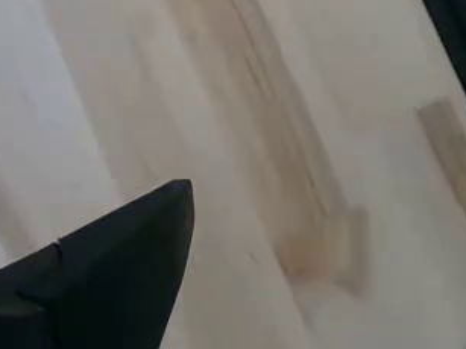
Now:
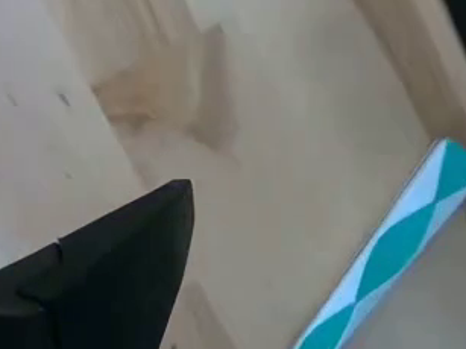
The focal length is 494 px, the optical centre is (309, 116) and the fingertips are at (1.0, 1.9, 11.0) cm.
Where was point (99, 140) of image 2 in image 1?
[275, 288]
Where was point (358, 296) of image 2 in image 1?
out of view
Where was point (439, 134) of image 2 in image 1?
out of view
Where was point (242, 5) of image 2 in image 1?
[378, 195]
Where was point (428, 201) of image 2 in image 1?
out of view
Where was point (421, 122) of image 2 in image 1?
out of view
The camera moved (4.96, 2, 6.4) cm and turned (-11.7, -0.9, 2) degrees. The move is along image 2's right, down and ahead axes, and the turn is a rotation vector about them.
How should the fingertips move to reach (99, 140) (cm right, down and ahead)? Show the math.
Match in image 1: (275, 288)
Lens distortion: small
Corrected for the turn = (275, 288) rotated by (11.7, 0.9, -2) degrees = (288, 182)
Disparity in x = 288 − 99 = 189 px
Pixels from centre = 288 − 309 = -21 px
Depth = (focal length × move right − pixels from centre × move ahead) / disparity = (494 × 4.96 − (-21) × 6.4) / 189 = (2450.24 − (-134.4)) / 189 = 2584.64 / 189 = 13.7 cm
Right of the camera = (x − centre x) × depth / focal length = (99 − 309) × 13.7 / 494 = -5.8 cm
Down from the camera = (y − centre y) × depth / focal length = (140 − 116) × 13.7 / 494 = 0.7 cm
From the fingertips = (right, down, depth) − fingertips = (-5.8, 0.7, 13.7) − (1.0, 1.9, 11.0) = (-6.8, -1.2, 2.7) cm
Would closing now pinch that exact spot? no
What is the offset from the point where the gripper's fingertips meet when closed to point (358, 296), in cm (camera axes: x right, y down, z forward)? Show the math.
Match in image 1: out of view, so can't triangulate
Depth by eye ≈ 14.1 cm
Right of the camera = (x − centre x) × depth / focal length = (358 − 309) × 14.1 / 494 = 1.4 cm
Down from the camera = (y − centre y) × depth / focal length = (296 − 116) × 14.1 / 494 = 5.1 cm
From the fingertips = (right, down, depth) − fingertips = (1.4, 5.1, 14.1) − (1.0, 1.9, 11.0) = (0.4, 3.2, 3.1) cm
Would closing now pinch that exact spot? no
